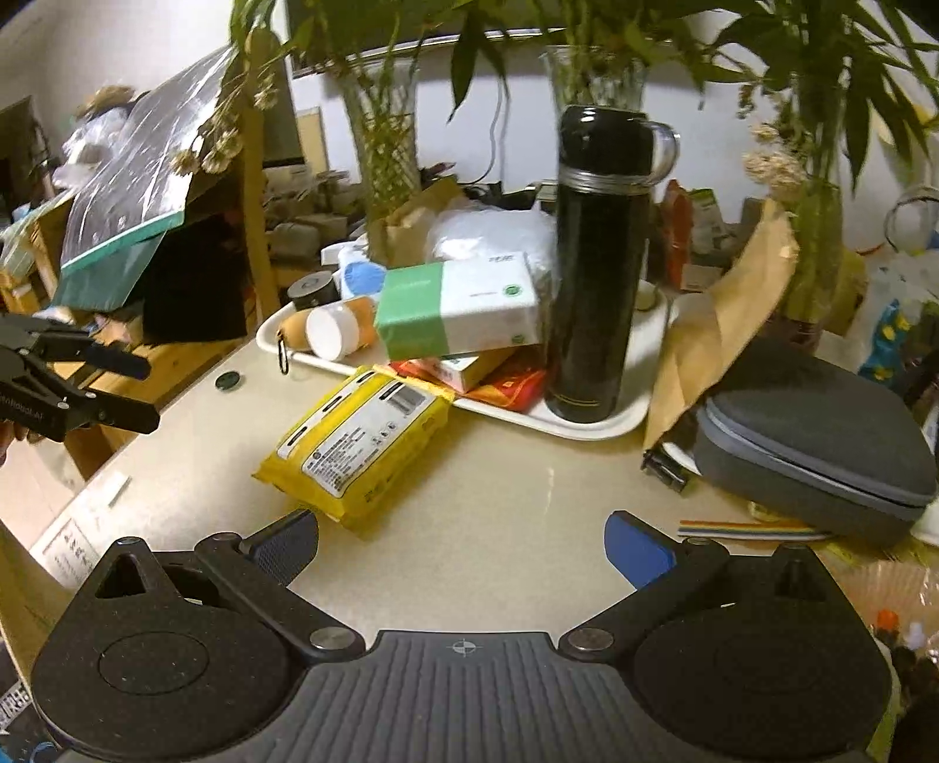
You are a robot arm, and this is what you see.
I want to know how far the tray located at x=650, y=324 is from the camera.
0.453 meters

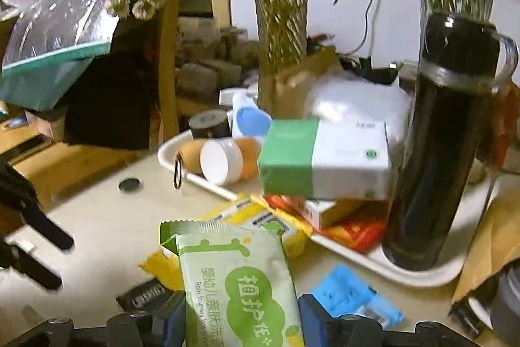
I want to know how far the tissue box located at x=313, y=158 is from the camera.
0.349 meters

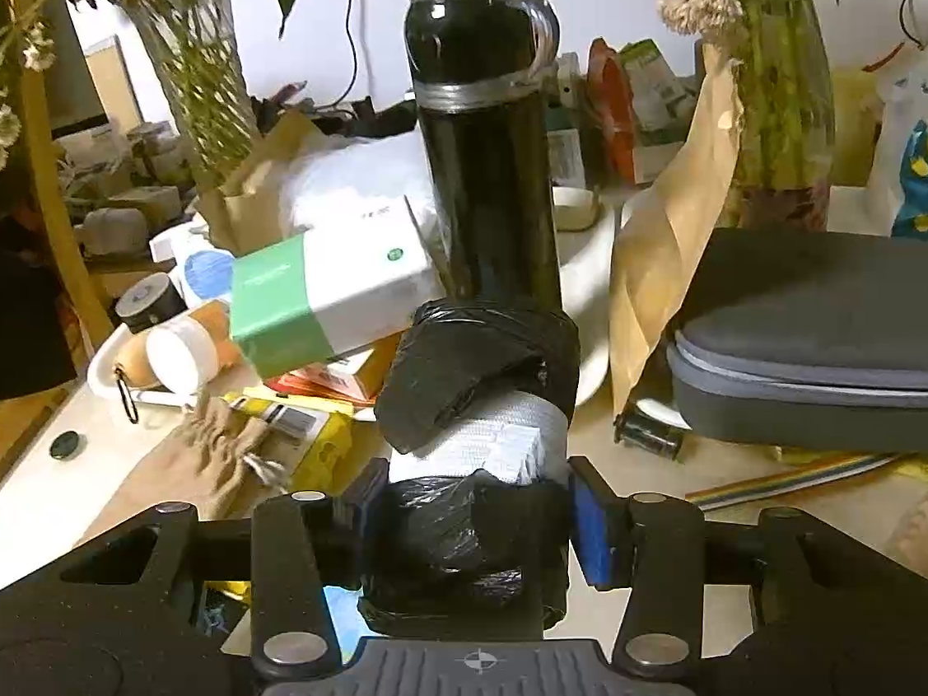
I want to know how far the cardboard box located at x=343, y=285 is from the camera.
0.365 meters

